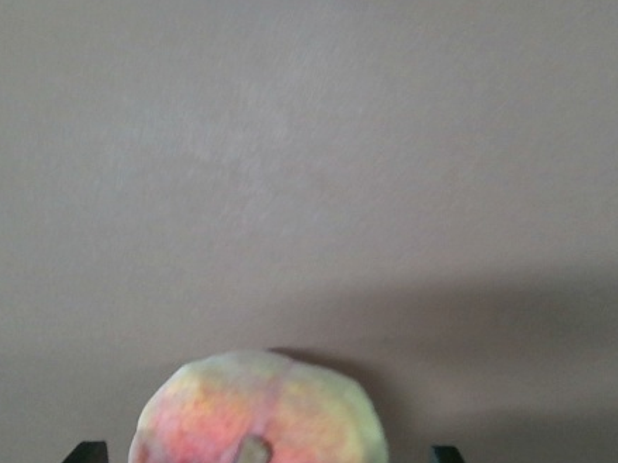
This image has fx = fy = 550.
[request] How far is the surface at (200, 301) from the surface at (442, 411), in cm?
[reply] 10
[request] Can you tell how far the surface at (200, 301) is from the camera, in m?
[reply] 0.21
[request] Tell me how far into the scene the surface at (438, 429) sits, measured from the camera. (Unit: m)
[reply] 0.20
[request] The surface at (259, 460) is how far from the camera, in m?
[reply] 0.14
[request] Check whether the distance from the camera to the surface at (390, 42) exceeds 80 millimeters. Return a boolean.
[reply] true
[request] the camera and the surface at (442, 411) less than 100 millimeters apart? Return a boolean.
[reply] false
